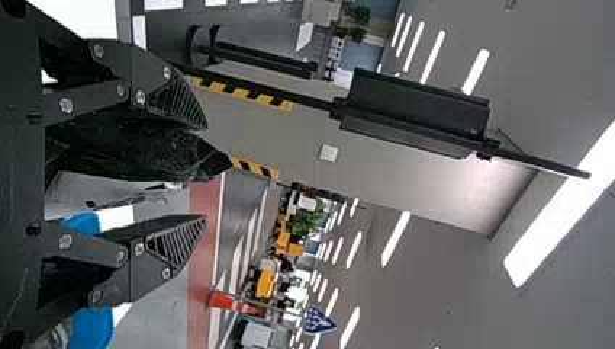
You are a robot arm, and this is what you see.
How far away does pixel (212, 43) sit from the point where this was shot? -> 2.61 metres
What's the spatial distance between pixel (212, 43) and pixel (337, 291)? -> 7.33 metres
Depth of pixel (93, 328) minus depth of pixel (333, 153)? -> -1.98 metres
